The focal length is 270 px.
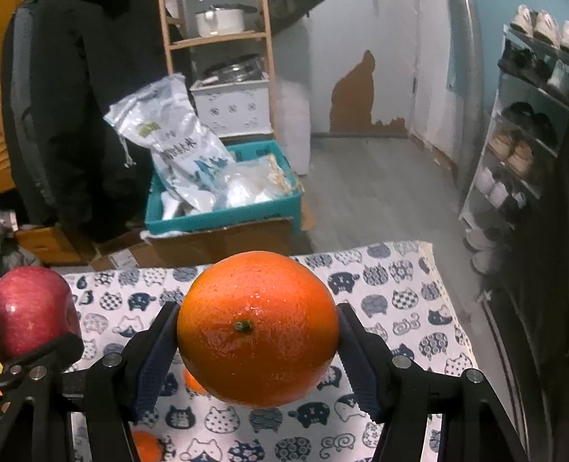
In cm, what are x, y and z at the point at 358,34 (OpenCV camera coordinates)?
(45.6, -111.9, 121.2)

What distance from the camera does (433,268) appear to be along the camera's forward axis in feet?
1.248

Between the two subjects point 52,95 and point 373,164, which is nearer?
point 52,95

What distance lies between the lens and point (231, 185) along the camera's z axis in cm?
59.9

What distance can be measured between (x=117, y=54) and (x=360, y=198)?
1.064 metres

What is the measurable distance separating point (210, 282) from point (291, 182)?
0.519 meters

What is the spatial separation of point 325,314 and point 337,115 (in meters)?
1.684

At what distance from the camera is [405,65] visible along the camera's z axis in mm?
1343

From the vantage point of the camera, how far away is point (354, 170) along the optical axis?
1.353 metres

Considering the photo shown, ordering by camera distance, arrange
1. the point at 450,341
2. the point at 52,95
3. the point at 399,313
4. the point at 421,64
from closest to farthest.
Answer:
the point at 450,341 → the point at 399,313 → the point at 52,95 → the point at 421,64

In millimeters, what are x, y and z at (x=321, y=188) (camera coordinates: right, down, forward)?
(173, -195, 1234)

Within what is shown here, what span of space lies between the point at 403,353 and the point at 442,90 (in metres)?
1.605

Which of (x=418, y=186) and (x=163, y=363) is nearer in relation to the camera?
(x=163, y=363)

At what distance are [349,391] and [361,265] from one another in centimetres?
18.5

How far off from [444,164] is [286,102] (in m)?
1.056

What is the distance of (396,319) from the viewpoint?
0.345 m

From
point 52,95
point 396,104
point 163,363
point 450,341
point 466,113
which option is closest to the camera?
point 163,363

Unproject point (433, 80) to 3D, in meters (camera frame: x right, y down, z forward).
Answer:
(0.937, -0.913, 1.288)

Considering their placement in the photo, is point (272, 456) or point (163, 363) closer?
point (163, 363)

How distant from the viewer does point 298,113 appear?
3.536 ft

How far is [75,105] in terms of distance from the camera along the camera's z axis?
0.442m

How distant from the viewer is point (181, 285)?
38.2 centimetres

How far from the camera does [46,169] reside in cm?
46.7
